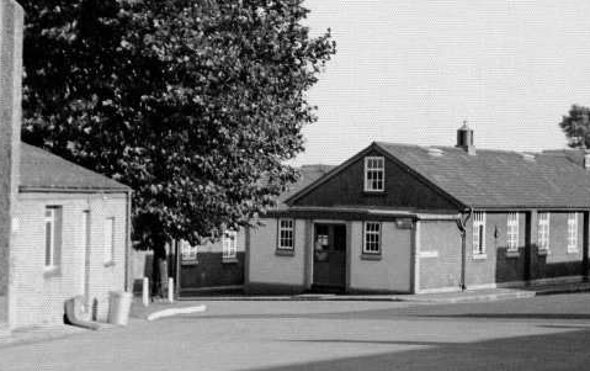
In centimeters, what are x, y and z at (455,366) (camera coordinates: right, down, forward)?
(280, 316, 2441)

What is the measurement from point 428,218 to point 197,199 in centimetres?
1475

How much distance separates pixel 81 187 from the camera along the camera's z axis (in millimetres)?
32995

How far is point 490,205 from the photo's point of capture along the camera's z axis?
58033mm

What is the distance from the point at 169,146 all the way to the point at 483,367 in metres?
19.1

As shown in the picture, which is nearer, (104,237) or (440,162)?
(104,237)

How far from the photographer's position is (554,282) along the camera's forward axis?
63566 millimetres

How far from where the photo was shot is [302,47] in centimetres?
4576

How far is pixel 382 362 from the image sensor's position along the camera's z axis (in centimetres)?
2491

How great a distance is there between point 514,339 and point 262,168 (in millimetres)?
15506

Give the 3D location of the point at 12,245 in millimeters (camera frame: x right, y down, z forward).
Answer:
(-5981, 1277, 29805)

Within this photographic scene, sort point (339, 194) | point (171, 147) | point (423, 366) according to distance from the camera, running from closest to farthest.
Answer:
1. point (423, 366)
2. point (171, 147)
3. point (339, 194)

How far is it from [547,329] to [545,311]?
925 cm

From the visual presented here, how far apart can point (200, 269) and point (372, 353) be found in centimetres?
3201

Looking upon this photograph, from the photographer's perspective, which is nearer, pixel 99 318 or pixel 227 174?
pixel 99 318

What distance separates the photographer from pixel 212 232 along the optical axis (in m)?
43.3

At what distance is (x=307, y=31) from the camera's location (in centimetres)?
4571

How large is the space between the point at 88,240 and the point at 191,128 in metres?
8.09

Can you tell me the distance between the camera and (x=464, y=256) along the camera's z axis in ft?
187

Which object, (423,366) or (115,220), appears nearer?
(423,366)

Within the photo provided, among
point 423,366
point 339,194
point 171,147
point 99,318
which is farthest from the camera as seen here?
point 339,194

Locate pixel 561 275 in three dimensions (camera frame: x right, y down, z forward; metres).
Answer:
(12.41, 4.20, 64.95)

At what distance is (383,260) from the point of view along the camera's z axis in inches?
2161
